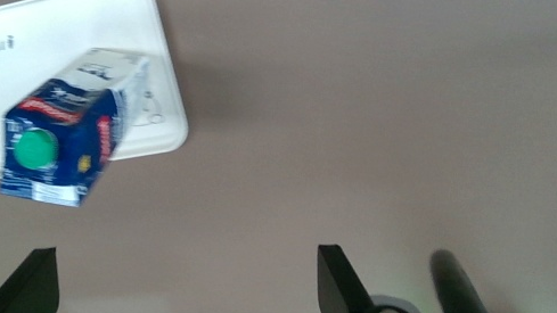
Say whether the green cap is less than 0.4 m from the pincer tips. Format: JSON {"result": true}
